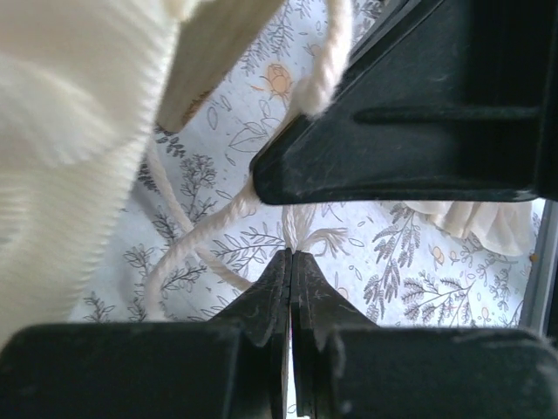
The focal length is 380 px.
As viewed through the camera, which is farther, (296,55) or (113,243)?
(296,55)

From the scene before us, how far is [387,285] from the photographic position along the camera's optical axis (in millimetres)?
235

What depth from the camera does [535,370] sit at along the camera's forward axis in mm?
29

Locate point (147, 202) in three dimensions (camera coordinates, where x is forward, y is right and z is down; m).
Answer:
(0.169, -0.058, -0.003)

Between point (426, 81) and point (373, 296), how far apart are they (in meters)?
0.154

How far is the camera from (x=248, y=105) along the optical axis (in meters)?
0.210

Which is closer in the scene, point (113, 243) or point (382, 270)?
point (113, 243)

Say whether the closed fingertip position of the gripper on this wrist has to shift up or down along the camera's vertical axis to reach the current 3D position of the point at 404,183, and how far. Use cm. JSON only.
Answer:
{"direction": "up", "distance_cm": 2.8}

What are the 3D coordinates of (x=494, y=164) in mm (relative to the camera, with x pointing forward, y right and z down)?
(106, 64, -13)

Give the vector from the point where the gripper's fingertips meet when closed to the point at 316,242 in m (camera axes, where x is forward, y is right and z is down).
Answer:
(0.064, 0.015, -0.002)

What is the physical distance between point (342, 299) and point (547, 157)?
0.067 meters

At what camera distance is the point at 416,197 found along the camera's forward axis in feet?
0.346

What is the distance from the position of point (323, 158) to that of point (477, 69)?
0.163ft

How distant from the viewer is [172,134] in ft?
0.600

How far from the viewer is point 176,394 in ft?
0.098

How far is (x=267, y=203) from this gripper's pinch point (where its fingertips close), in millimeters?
48

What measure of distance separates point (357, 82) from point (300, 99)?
16 millimetres

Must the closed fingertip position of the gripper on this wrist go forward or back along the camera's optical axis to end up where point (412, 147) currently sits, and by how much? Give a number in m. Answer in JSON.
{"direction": "back", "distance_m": 0.044}

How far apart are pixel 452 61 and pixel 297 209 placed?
0.122 metres

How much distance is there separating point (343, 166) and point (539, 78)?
0.179ft

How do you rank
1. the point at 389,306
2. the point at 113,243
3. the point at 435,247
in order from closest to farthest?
the point at 113,243 → the point at 389,306 → the point at 435,247

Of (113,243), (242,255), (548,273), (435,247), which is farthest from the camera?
(548,273)

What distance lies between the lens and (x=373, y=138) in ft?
0.340

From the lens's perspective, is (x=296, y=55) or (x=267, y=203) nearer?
(x=267, y=203)

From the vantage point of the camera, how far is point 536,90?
93mm

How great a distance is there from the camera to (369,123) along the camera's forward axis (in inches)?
4.02

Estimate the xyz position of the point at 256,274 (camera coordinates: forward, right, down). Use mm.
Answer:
(188, -11, 33)
